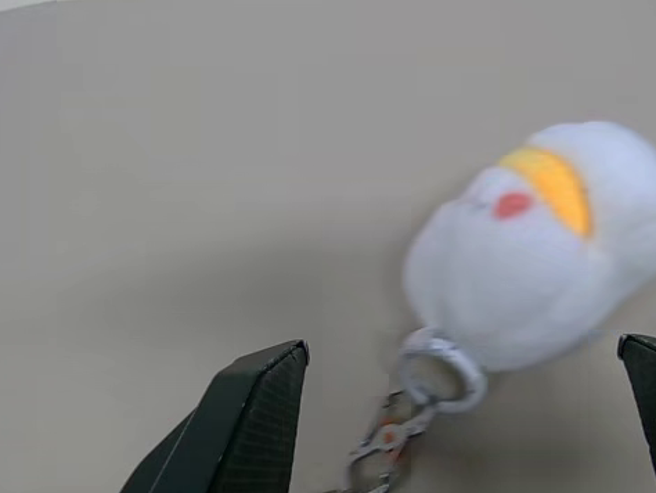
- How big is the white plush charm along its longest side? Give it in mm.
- About 69 millimeters.
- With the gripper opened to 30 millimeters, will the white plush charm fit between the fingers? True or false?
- False.
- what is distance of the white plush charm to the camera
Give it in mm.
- About 119 millimeters.
